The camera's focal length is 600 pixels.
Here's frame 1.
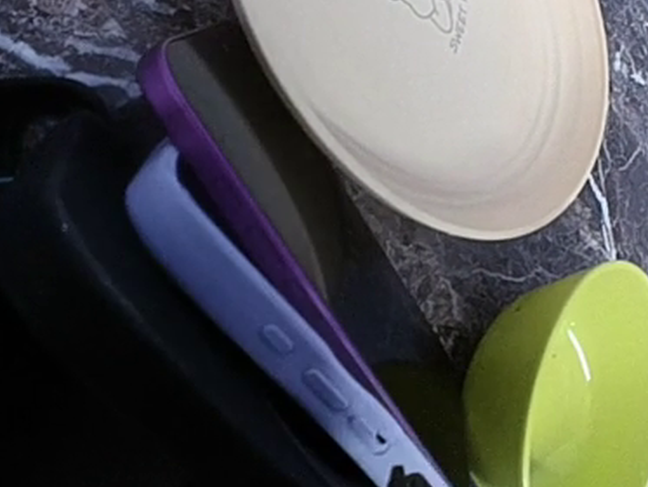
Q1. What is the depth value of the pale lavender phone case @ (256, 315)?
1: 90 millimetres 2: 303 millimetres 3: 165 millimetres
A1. 1

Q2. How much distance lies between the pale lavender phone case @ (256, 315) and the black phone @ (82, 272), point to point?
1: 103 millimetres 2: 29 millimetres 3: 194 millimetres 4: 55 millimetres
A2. 2

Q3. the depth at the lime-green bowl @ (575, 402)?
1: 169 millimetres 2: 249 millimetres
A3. 2

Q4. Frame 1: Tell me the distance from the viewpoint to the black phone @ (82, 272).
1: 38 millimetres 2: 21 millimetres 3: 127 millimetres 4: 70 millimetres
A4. 4

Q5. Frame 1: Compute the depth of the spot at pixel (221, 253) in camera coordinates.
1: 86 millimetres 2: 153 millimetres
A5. 1

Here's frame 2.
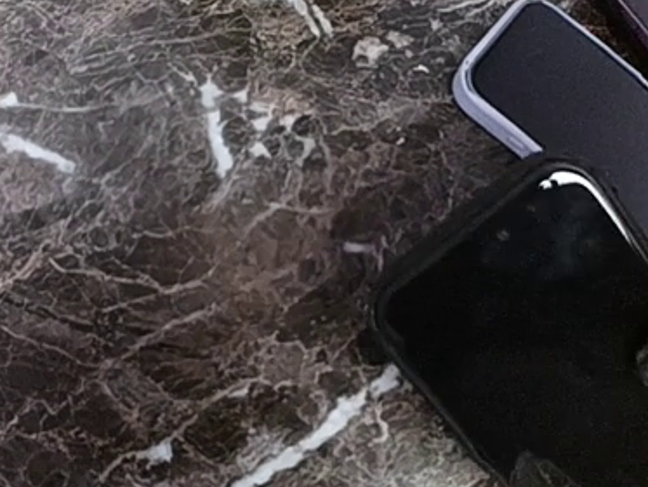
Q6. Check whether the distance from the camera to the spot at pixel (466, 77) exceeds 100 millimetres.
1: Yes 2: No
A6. 1

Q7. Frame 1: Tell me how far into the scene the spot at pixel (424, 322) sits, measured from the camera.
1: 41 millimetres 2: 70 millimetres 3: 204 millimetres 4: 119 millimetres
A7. 3

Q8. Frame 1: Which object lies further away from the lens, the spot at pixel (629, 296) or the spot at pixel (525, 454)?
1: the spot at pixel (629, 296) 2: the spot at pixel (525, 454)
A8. 1

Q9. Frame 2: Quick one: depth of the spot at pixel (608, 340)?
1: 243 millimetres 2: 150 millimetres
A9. 2

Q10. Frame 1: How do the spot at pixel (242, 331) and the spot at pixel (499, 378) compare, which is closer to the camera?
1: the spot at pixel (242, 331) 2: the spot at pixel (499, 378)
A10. 1

